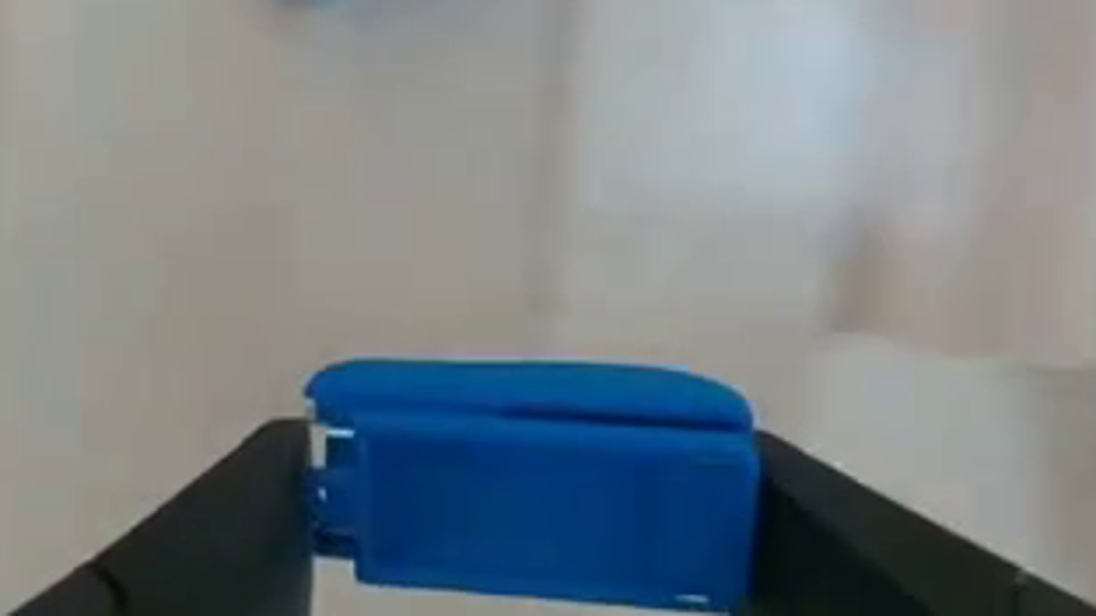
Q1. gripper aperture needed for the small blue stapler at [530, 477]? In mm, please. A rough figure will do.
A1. 19 mm

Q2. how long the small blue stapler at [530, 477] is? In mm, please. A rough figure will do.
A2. 37 mm

